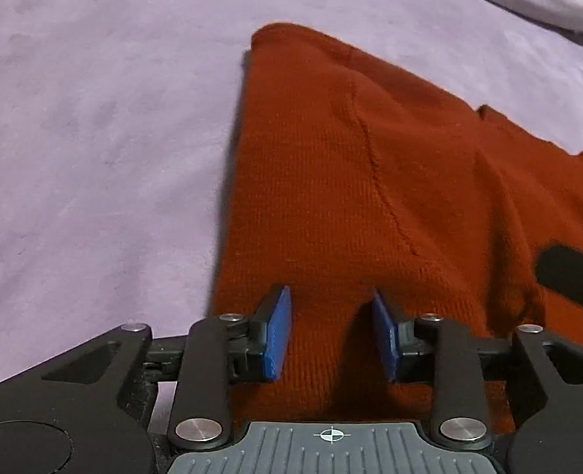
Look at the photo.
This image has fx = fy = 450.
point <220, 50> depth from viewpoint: 29 cm.
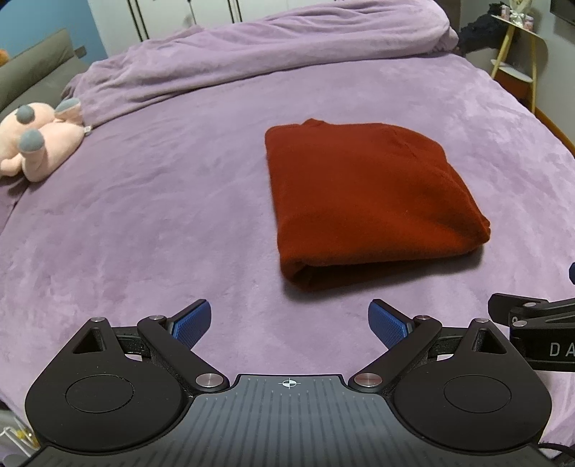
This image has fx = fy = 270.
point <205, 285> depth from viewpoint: 27 cm.
